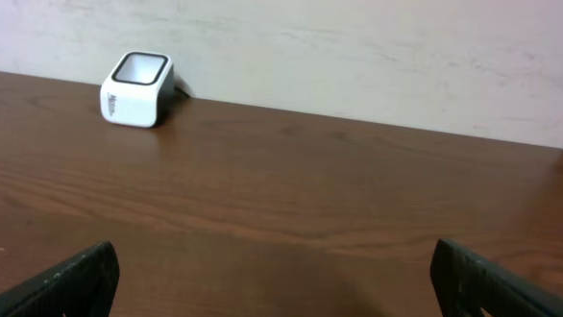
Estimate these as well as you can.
Identify whichever of pixel x=504, y=87 and pixel x=62, y=156 lies farther from the camera. Tell me briefly. -> Pixel x=504, y=87, by depth.
Point to the white scanner, then give the depth in centimeters. -> x=136, y=88, 44.4 cm
